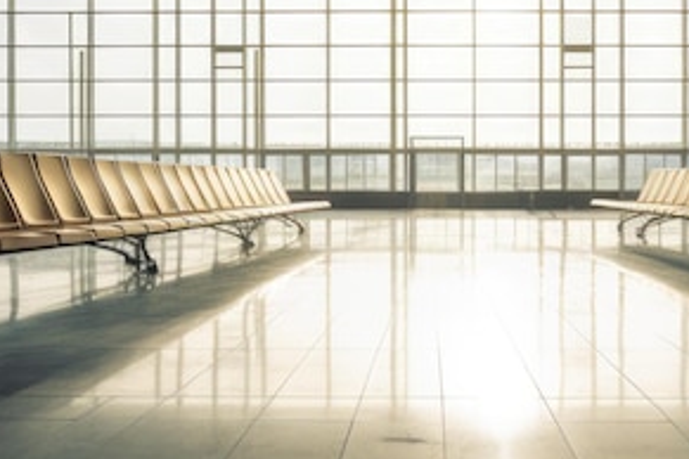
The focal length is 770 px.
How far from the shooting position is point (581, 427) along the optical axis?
95.6 inches

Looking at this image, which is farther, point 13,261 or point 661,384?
point 13,261

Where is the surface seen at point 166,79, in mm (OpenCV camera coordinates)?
(-5039, -4338, 23171)

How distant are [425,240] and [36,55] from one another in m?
16.5

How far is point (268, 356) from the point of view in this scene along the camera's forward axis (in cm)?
360

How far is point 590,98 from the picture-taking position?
21808 mm

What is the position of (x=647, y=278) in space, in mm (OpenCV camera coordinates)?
(2628, 421, 6455)

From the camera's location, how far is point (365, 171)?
23.3m

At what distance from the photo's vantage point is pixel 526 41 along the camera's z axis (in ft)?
71.3

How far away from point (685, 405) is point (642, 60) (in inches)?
830

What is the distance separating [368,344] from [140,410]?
1.32 m

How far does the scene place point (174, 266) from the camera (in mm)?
8069

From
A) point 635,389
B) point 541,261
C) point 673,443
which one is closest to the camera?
point 673,443

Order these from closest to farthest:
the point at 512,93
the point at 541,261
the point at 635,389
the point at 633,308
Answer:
the point at 635,389, the point at 633,308, the point at 541,261, the point at 512,93

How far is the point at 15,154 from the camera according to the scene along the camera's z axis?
21.4 feet

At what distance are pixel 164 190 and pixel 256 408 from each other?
665 centimetres

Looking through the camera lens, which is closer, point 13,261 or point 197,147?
point 13,261

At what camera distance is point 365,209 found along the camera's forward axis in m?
23.5

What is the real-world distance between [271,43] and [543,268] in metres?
16.8

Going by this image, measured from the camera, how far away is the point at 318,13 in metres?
22.4

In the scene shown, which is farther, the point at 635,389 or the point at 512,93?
the point at 512,93

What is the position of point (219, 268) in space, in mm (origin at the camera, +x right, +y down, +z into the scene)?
(-1192, 384, 7719)

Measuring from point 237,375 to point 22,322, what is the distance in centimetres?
205
